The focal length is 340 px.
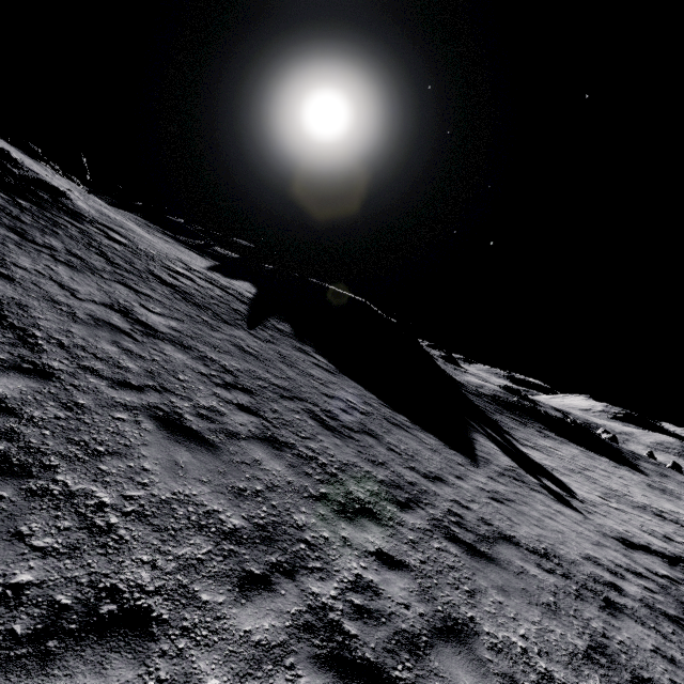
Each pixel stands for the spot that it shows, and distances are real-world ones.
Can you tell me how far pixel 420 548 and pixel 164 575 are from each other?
4236mm

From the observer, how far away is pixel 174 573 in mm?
3484

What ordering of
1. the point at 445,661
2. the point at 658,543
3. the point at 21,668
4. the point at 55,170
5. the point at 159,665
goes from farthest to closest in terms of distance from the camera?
1. the point at 55,170
2. the point at 658,543
3. the point at 445,661
4. the point at 159,665
5. the point at 21,668

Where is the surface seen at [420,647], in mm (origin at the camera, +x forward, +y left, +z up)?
(4035, -927, -3600)

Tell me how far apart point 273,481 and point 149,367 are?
3715 millimetres

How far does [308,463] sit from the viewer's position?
22.3 feet

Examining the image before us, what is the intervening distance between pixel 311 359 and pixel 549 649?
38.4 feet

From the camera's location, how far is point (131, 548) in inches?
138

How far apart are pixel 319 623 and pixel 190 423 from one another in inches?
147

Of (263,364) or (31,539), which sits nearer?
(31,539)

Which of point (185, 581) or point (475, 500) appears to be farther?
point (475, 500)

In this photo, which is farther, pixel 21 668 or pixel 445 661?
pixel 445 661

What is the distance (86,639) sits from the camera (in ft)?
8.75

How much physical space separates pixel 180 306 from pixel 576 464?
91.6 feet

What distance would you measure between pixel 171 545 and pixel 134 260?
15.1m

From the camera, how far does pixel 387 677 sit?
11.5 ft

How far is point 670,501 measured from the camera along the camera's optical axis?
84.6 ft

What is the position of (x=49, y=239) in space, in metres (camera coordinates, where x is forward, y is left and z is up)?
(11.84, 10.12, 3.53)

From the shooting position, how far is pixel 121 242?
17797 millimetres

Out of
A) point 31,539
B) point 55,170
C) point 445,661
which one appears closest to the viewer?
point 31,539

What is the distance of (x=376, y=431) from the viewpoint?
422 inches

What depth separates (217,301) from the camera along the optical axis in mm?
16250

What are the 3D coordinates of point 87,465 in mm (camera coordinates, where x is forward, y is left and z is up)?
(4152, 3095, -1499)
